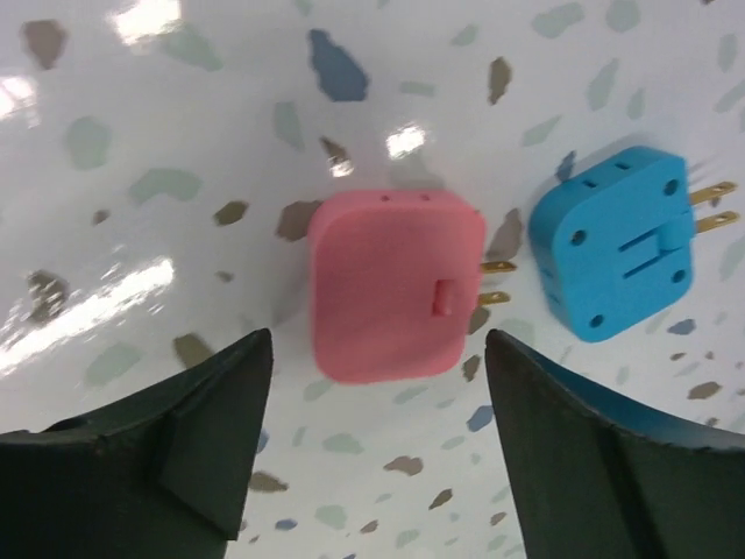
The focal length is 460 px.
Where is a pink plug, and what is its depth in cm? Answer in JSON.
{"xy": [395, 285], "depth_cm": 14.4}
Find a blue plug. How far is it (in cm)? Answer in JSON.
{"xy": [617, 249], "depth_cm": 15.9}
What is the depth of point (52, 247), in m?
0.129
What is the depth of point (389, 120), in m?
0.135
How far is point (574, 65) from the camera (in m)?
0.141
